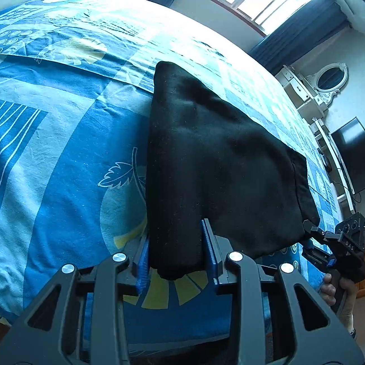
Q1. If I drew a straight line from the spot at (86, 107) to the blue patterned sheet @ (38, 140), how long would it be?
A1. 2.7 inches.

Q2. The spot at (198, 59) — depth?
A2. 15.8 inches.

Q3. Estimate the distance that separates the spot at (198, 59) and the spot at (288, 159).
A3. 14.7 inches.

Q4. Would you say the blue patterned sheet @ (38, 140) or the spot at (86, 107) is farther from the camera?
A4. The spot at (86, 107).

Q5. Under 4 inches from the camera, the spot at (288, 159)? Return a boolean.
A5. False

Q6. What distance is the spot at (322, 131) from the camera at?
A6. 59.3 inches.

Q7. Need depth of the spot at (40, 229) from the camera.
A7. 3.8 inches.

